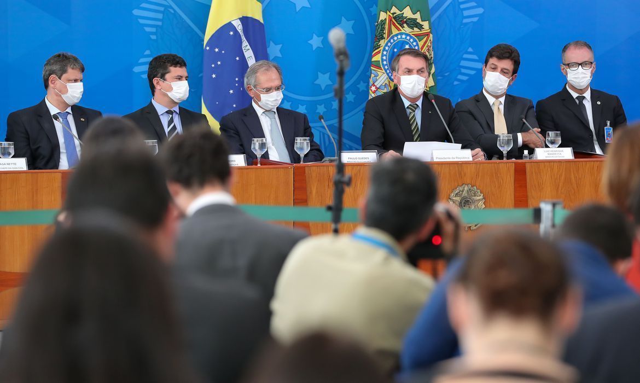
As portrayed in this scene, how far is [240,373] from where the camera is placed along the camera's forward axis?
9.61 ft

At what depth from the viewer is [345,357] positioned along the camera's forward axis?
132 centimetres

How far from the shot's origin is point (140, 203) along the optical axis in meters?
2.48

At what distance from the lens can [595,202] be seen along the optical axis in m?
3.62

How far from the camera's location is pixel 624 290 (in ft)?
10.3

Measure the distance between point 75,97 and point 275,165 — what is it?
2194 mm

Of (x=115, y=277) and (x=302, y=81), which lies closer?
(x=115, y=277)

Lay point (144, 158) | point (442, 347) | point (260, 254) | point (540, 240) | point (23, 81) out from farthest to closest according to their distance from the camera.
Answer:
1. point (23, 81)
2. point (260, 254)
3. point (442, 347)
4. point (144, 158)
5. point (540, 240)

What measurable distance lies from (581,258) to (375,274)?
44 centimetres

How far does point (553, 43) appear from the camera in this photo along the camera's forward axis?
13055 mm

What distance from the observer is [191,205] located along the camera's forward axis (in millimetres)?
4254

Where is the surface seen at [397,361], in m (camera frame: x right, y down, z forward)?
(0.18, 0.38, 3.50)

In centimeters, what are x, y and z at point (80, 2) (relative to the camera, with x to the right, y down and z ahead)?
(-191, -150, 1235)

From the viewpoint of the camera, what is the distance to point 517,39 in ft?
43.0

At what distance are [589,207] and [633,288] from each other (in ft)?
0.99

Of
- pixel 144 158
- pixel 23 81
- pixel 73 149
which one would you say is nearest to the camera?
pixel 144 158

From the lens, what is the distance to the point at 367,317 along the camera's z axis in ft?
10.9

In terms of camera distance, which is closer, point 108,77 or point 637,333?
point 637,333

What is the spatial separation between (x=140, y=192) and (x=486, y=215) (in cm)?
524

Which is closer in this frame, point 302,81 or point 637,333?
point 637,333

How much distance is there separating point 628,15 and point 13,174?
6583 mm

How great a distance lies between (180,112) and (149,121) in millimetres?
468

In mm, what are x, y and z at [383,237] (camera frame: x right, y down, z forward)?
(151, 110, 3684)
